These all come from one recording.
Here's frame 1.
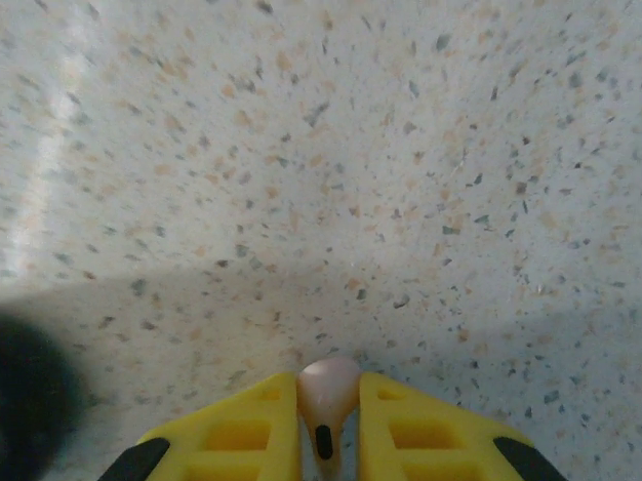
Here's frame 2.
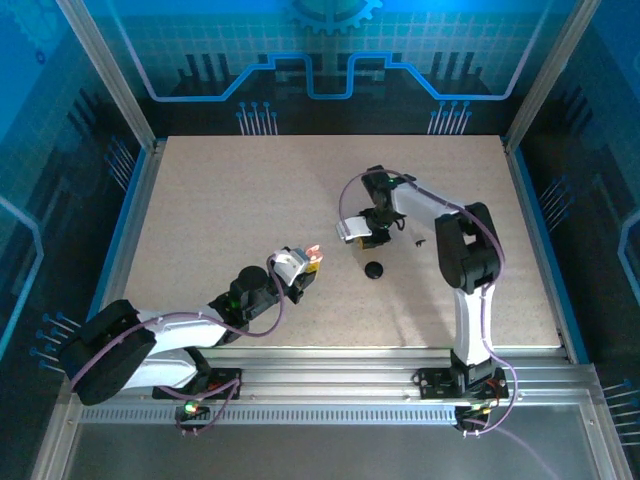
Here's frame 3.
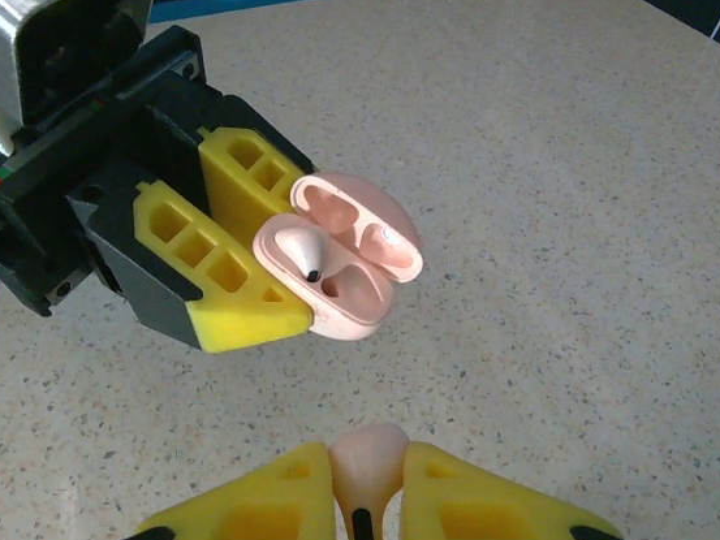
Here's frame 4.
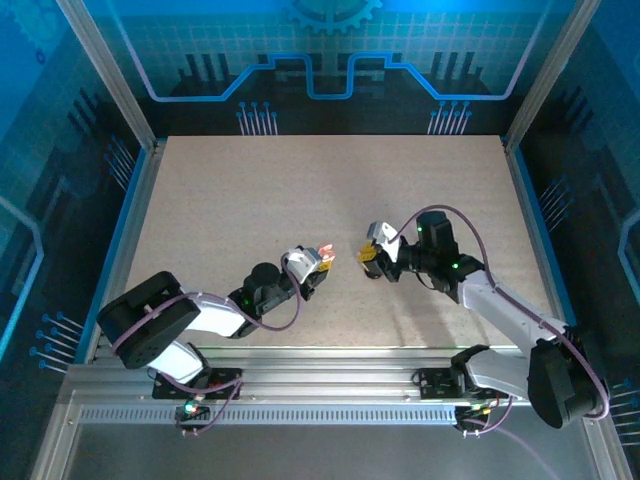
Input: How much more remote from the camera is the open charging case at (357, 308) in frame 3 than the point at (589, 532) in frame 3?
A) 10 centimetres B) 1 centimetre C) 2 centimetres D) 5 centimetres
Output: A) 10 centimetres
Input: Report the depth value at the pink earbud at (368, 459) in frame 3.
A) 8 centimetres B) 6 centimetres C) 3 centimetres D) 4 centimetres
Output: A) 8 centimetres
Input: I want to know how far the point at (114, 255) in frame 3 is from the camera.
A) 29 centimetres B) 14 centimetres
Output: B) 14 centimetres
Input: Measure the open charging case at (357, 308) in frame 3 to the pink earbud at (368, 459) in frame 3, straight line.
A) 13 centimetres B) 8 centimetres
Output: B) 8 centimetres
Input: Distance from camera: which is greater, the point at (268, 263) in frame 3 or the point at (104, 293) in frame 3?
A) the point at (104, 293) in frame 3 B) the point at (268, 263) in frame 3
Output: A) the point at (104, 293) in frame 3
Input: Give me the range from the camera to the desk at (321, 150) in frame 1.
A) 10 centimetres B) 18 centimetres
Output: A) 10 centimetres
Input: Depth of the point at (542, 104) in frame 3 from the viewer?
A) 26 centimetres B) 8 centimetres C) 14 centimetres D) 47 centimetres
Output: D) 47 centimetres
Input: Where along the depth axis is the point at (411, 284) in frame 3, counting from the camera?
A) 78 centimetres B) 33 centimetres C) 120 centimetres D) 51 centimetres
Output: B) 33 centimetres
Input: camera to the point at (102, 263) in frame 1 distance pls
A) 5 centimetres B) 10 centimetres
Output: B) 10 centimetres
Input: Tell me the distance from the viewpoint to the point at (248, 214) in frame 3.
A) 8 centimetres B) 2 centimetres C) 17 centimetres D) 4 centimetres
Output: C) 17 centimetres
